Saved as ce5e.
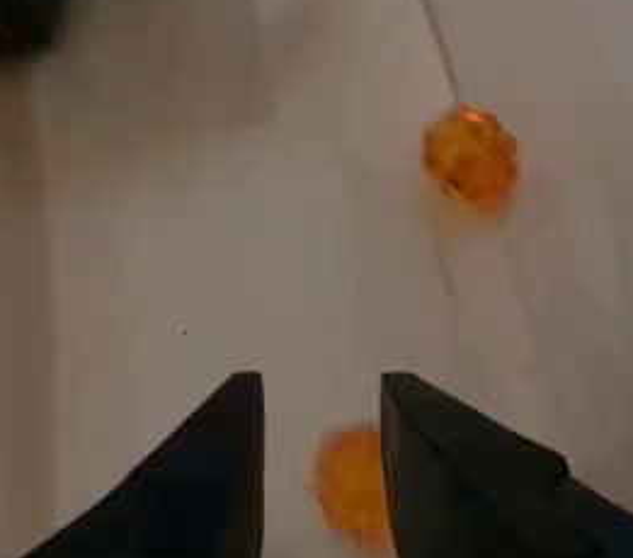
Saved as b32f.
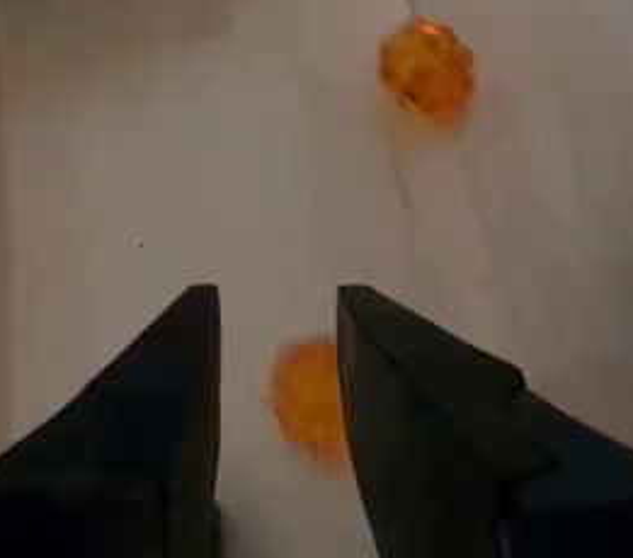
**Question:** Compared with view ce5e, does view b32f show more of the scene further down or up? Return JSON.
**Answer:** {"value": "down"}

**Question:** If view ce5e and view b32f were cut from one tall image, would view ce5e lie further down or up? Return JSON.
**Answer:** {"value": "up"}

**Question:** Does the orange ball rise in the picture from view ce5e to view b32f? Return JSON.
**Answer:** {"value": "yes"}

